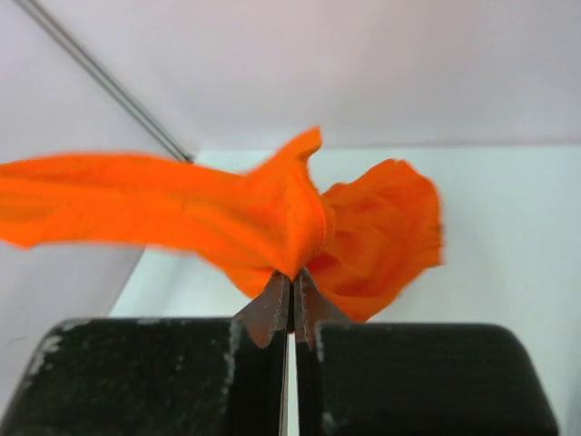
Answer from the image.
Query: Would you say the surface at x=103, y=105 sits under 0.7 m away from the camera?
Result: No
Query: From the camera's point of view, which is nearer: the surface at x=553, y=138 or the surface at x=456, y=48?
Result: surface at x=456, y=48
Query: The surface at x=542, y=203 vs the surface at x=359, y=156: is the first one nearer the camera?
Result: Yes
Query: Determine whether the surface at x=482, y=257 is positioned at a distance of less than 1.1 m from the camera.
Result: Yes
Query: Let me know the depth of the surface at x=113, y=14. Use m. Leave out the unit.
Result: 0.681
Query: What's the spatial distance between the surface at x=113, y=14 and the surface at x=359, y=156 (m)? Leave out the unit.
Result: 0.580
